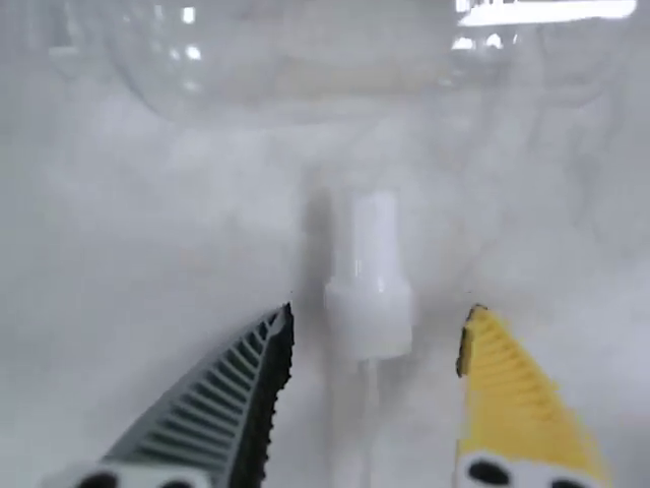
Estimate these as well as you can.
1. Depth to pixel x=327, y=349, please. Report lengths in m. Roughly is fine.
Somewhere near 0.13 metres.
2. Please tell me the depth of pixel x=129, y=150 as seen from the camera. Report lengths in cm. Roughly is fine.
It's 11 centimetres away.
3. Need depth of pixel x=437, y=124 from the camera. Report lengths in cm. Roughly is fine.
It's 12 centimetres away.
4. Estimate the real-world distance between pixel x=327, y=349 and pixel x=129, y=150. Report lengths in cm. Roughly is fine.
Estimated: 7 centimetres.
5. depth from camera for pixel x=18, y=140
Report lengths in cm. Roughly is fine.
It's 11 centimetres away.
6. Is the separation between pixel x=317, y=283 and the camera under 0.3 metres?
Yes
